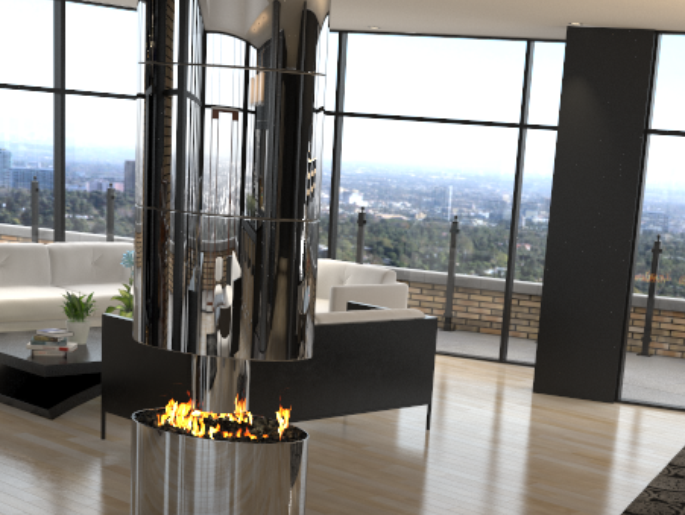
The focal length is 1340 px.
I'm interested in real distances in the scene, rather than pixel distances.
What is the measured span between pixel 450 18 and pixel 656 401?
3.27 metres

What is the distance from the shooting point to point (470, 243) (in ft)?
39.5

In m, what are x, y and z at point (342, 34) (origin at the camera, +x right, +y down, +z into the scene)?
(0.01, -1.92, 12.38)

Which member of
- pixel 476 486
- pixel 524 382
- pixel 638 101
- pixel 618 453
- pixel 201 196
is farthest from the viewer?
pixel 524 382

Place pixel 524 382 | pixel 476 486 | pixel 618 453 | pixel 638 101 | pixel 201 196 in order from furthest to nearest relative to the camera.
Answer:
pixel 524 382 → pixel 638 101 → pixel 618 453 → pixel 476 486 → pixel 201 196

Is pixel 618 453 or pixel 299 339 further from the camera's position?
pixel 618 453

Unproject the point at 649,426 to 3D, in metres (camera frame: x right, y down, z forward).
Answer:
(2.19, 1.18, 9.44)

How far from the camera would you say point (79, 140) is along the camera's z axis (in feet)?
37.9

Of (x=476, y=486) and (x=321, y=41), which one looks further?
(x=476, y=486)

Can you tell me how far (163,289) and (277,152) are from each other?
78 centimetres

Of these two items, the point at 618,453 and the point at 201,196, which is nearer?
the point at 201,196

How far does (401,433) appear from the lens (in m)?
8.68

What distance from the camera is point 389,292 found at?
420 inches

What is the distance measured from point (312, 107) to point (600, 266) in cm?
497

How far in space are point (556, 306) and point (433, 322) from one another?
1.94 metres

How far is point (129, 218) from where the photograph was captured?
12.0 meters

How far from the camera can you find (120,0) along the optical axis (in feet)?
36.6

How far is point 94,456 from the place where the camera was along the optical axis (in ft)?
24.9

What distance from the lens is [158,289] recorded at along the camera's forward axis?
5.92 metres

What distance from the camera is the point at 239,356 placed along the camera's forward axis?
18.9 feet

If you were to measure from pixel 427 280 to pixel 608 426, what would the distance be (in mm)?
3218

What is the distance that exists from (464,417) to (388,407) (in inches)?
39.2

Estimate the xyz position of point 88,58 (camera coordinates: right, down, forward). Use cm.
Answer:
(-205, -157, 1155)
